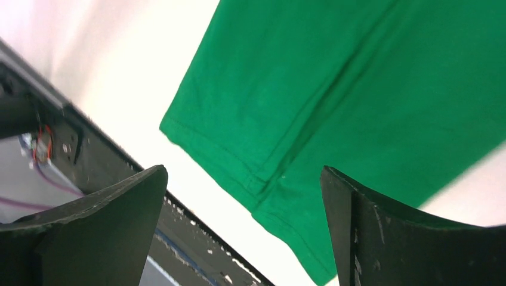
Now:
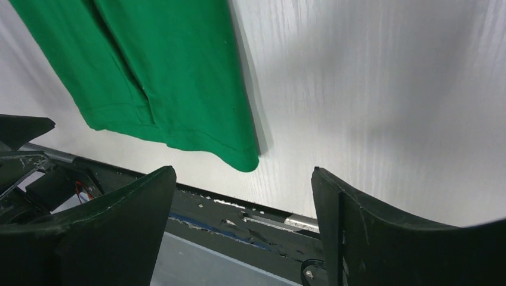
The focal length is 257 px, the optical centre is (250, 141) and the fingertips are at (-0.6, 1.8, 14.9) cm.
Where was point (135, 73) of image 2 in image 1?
[289, 165]
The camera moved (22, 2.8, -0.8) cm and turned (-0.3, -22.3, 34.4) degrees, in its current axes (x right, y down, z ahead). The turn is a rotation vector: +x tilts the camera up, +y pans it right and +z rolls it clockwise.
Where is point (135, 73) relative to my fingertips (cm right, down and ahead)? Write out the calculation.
Same point in image 1: (289, 165)
Lens distortion: small
With the camera's turn undone = (289, 165) rotated by (0.3, 22.3, -34.4) degrees = (405, 104)
Parallax in x = 405 − 135 = 270 px
Pixels from centre = 405 − 250 = 155 px
Depth = (focal length × move right − pixels from centre × move ahead) ÷ parallax = (257 × 22 − 155 × (-0.8)) ÷ 270 = (5654 − (-124)) ÷ 270 = 5778 ÷ 270 = 21.4 cm
Right of the camera = (x − centre x) × depth ÷ focal length = (135 − 250) × 21.4 ÷ 257 = -9.6 cm
Down from the camera = (y − centre y) × depth ÷ focal length = (73 − 141) × 21.4 ÷ 257 = -5.7 cm
From the fingertips = (right, down, depth) − fingertips = (-9.6, -5.7, 21.4) − (-0.6, 1.8, 14.9) = (-9.0, -7.5, 6.5) cm
Between the fingers? no
